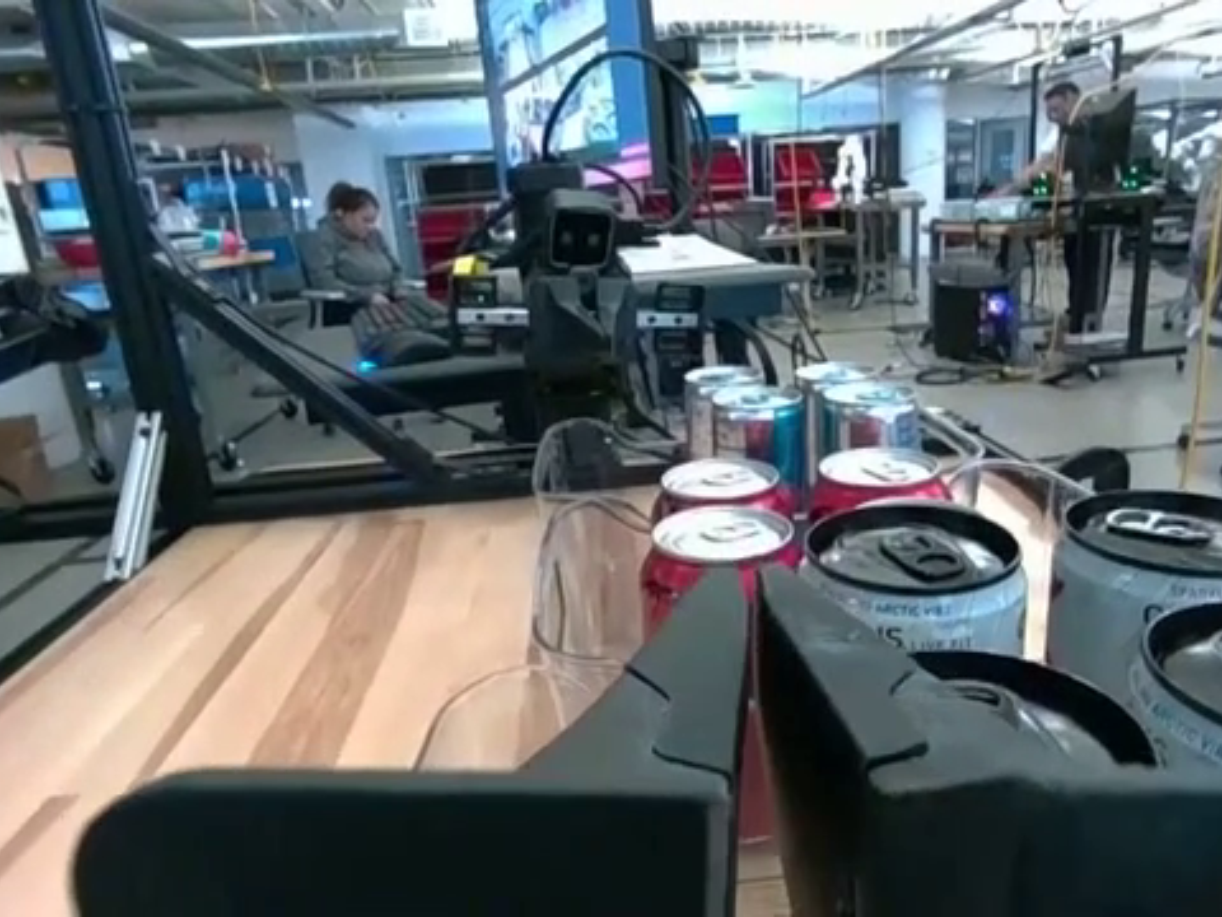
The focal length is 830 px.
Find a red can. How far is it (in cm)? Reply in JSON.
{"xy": [882, 472], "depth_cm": 37.7}
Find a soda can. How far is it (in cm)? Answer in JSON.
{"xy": [757, 411], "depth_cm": 47.7}
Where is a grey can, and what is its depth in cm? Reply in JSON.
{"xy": [1164, 548], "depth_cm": 21.3}
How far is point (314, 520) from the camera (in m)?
0.74
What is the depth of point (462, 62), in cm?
460.8
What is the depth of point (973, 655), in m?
0.17
